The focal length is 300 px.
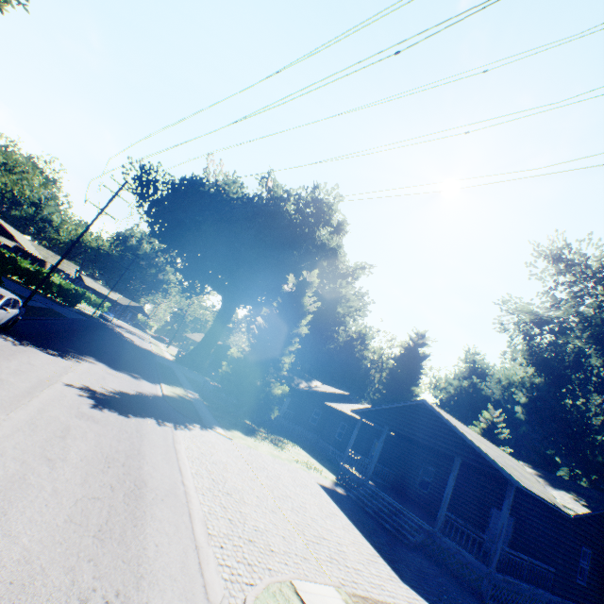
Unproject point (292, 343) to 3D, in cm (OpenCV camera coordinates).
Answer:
(-81, 343, 2467)

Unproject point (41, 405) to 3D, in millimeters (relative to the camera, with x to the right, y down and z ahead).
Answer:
(-7157, 2844, 8312)

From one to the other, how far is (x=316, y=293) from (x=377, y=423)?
33204 millimetres

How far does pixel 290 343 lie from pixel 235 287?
2138 cm

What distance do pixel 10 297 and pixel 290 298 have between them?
17078mm

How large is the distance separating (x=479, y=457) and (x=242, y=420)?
16674 millimetres

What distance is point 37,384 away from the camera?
9.56 meters

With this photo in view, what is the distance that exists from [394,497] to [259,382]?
12402 mm

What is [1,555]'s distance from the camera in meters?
3.72

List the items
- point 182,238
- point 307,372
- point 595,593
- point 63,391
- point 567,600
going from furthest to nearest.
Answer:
point 307,372, point 182,238, point 595,593, point 567,600, point 63,391

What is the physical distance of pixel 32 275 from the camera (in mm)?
42062

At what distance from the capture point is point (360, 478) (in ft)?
61.2

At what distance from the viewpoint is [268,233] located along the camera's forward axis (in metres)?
41.7

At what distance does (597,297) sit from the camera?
24.3m

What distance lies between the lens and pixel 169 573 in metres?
4.82

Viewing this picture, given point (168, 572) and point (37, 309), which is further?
point (37, 309)

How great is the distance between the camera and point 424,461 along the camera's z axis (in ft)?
70.1

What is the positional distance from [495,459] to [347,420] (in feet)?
55.7

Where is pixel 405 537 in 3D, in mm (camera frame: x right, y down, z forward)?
(5074, 11561, 14828)

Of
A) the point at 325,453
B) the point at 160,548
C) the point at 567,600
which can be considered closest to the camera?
the point at 160,548

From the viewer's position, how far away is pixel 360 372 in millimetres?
56219

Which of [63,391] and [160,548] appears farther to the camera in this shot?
[63,391]

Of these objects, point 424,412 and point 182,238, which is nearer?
point 424,412
